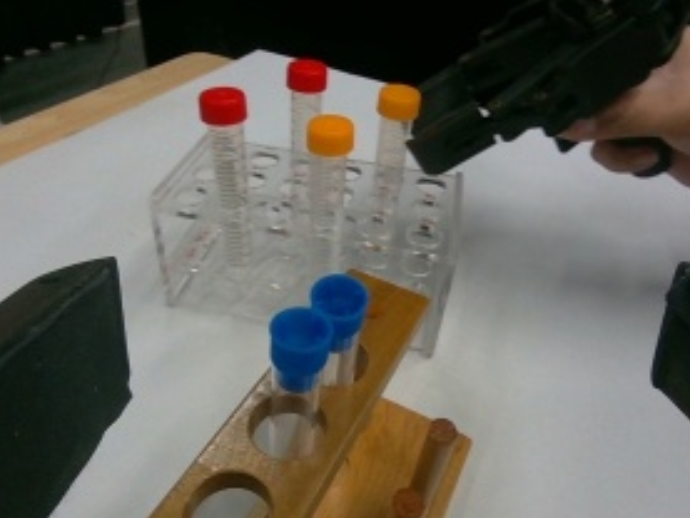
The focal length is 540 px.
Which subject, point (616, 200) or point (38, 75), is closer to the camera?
point (616, 200)

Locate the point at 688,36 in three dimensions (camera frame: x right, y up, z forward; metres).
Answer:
(0.159, 0.103, 0.251)

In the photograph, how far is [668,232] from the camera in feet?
1.327

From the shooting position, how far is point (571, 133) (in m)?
0.261

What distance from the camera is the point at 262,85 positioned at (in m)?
0.569

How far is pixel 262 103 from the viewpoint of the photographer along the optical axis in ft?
1.758

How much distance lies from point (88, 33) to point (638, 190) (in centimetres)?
252.9

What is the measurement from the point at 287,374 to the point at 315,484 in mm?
32

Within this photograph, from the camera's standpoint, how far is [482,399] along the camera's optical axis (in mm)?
277

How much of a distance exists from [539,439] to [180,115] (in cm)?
41.5

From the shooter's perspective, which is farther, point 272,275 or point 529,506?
point 272,275

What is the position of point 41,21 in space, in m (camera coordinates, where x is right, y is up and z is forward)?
(-1.219, 0.954, 2.142)

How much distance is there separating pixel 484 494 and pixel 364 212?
142 millimetres

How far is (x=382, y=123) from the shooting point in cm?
27.6

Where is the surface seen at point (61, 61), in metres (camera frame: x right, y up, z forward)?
(-1.160, 0.809, 2.185)

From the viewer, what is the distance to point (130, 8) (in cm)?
256.9

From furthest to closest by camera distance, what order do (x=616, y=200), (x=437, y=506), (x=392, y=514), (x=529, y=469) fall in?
1. (x=616, y=200)
2. (x=529, y=469)
3. (x=437, y=506)
4. (x=392, y=514)

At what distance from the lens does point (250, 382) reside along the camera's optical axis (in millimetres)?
275

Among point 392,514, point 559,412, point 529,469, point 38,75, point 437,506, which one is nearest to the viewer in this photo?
point 392,514

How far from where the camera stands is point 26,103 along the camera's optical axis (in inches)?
73.76

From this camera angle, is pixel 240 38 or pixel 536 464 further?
pixel 240 38

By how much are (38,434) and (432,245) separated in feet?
0.688

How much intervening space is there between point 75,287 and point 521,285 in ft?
1.017
